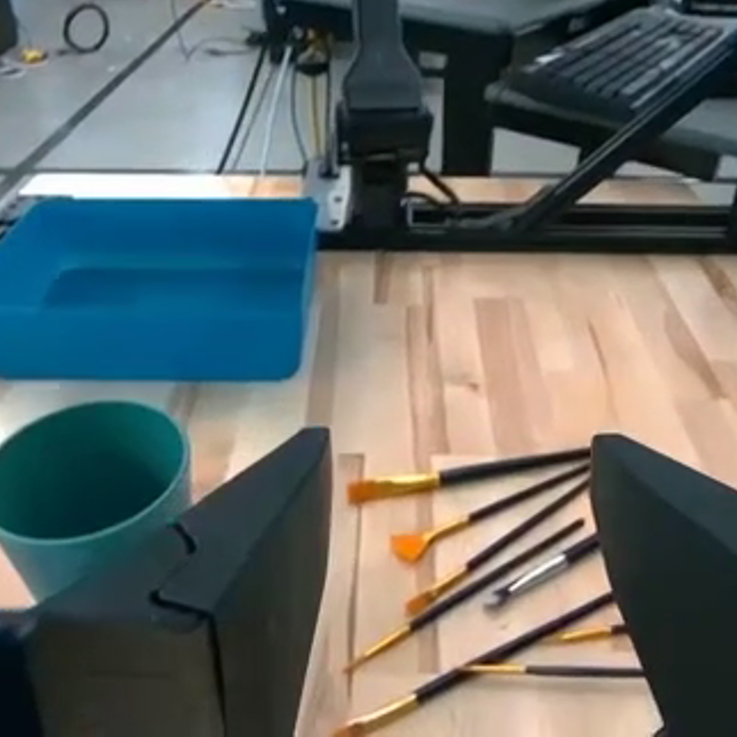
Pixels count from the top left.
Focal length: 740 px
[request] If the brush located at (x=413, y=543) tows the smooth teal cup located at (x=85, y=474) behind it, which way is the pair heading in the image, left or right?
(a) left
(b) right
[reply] b
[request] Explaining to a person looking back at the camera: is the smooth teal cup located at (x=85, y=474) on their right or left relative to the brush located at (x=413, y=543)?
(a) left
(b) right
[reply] b
